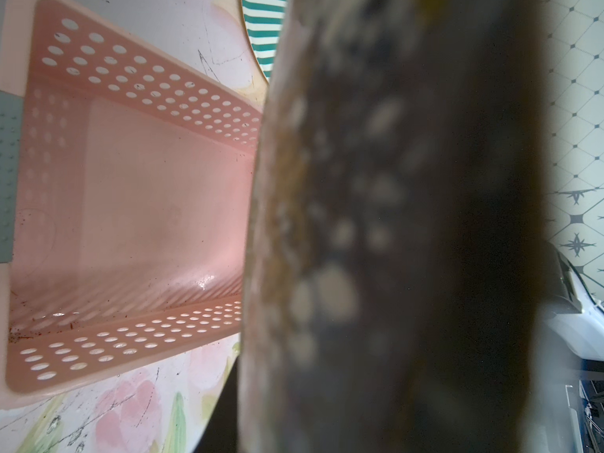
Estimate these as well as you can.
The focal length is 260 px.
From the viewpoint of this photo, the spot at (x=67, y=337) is 181mm away.
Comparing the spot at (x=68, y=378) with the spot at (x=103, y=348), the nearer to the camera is the spot at (x=68, y=378).
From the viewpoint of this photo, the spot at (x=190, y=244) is 287mm away.
